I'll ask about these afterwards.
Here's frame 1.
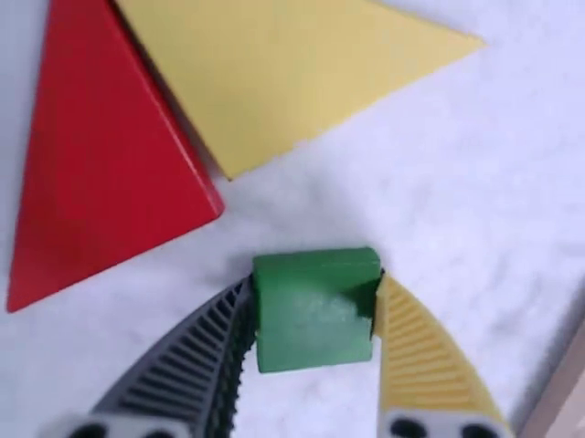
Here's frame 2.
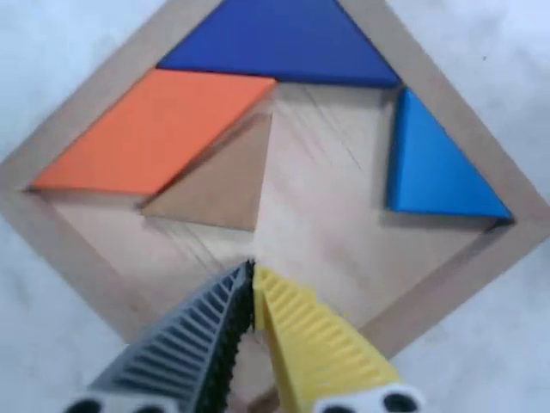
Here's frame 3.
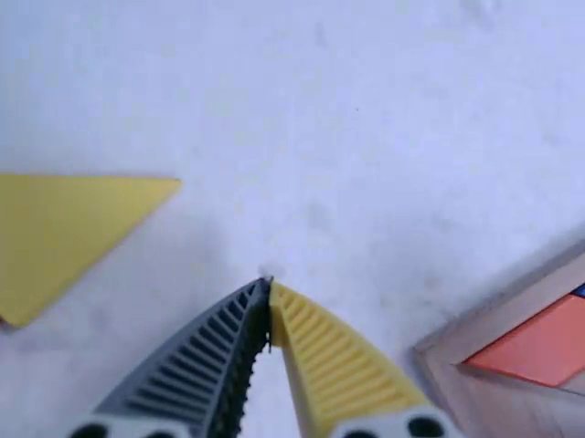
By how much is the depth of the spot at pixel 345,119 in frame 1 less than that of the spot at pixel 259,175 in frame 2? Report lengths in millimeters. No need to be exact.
21 mm
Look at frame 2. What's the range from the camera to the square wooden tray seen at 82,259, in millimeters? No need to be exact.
Approx. 121 mm
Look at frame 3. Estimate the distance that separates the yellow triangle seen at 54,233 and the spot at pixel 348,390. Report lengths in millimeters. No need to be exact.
Approx. 106 mm
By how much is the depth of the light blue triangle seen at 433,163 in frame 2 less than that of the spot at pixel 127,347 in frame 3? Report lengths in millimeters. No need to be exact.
28 mm
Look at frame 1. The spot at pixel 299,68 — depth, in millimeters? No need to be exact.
Approx. 95 mm
